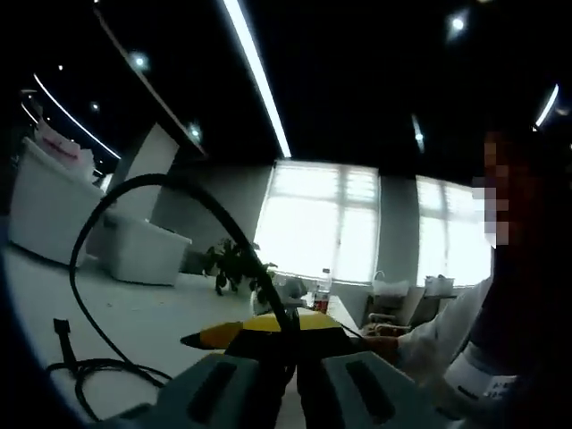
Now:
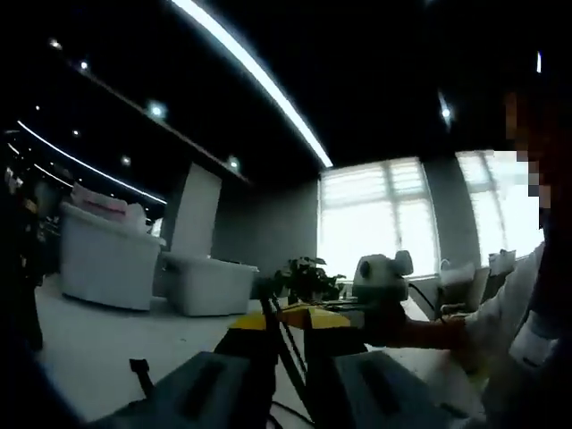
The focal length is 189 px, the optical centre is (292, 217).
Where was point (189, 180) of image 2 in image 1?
[147, 139]
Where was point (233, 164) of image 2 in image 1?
[195, 133]
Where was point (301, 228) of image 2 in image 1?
[244, 210]
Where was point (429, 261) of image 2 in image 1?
[364, 269]
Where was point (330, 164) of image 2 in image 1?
[288, 155]
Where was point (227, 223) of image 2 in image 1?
[173, 191]
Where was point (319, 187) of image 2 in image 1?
[272, 174]
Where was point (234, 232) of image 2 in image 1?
[178, 202]
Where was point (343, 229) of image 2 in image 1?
[286, 220]
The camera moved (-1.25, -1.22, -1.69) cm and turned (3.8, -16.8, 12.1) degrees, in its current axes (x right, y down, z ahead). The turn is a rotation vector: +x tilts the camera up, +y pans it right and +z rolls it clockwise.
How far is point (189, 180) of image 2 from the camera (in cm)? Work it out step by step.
Match in image 1: (147, 139)
Lens distortion: too large to triangulate
Depth ≈ 261.3 cm
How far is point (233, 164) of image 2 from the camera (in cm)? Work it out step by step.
Match in image 1: (195, 133)
Lens distortion: too large to triangulate
Depth ≈ 302.4 cm
